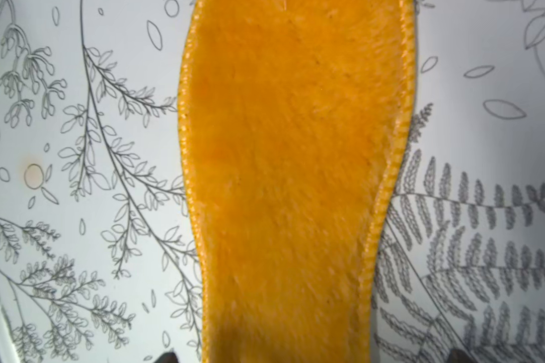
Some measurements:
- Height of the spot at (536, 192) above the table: 0.0 centimetres
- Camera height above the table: 11.2 centimetres
